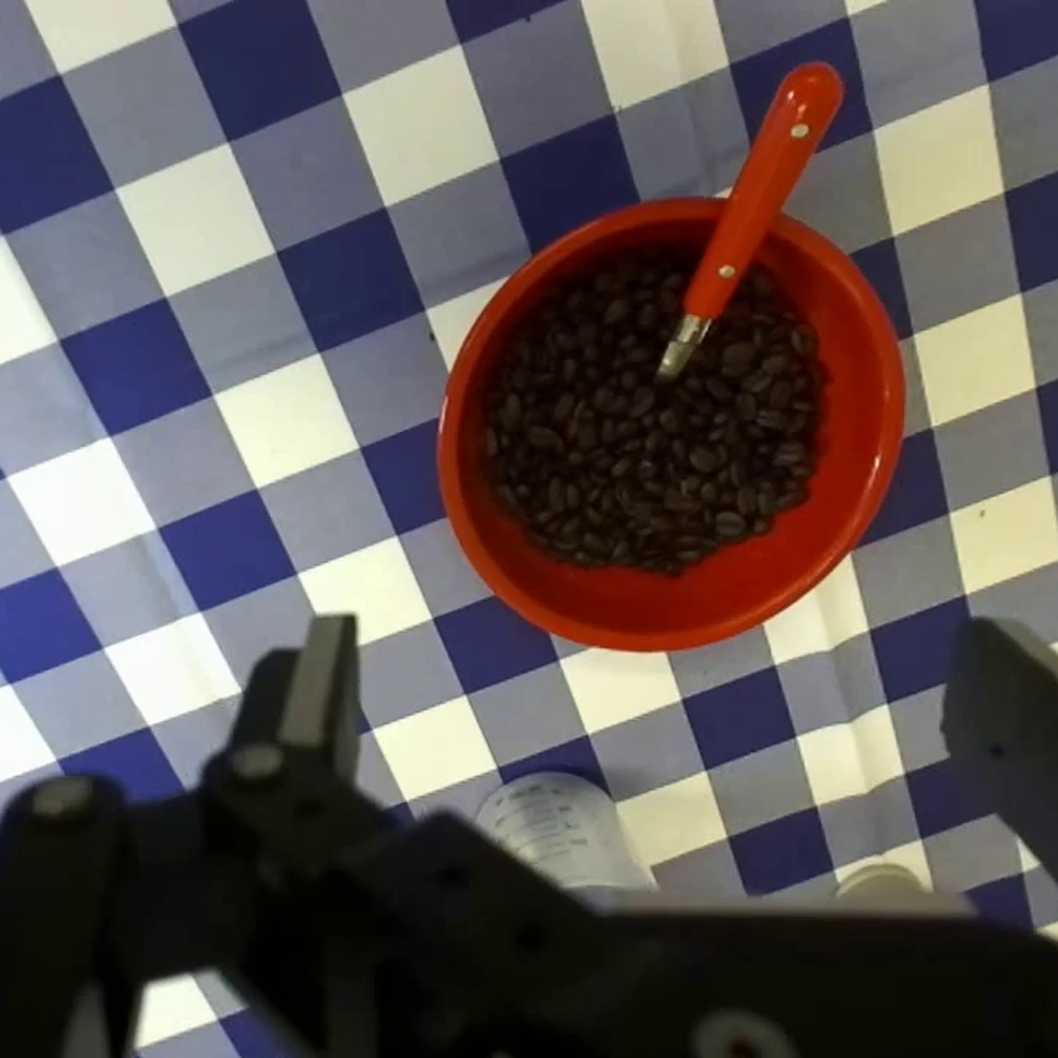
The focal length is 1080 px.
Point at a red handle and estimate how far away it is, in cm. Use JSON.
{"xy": [794, 127], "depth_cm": 31.4}
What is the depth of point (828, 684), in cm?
49.7
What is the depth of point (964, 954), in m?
0.091
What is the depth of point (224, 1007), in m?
0.542
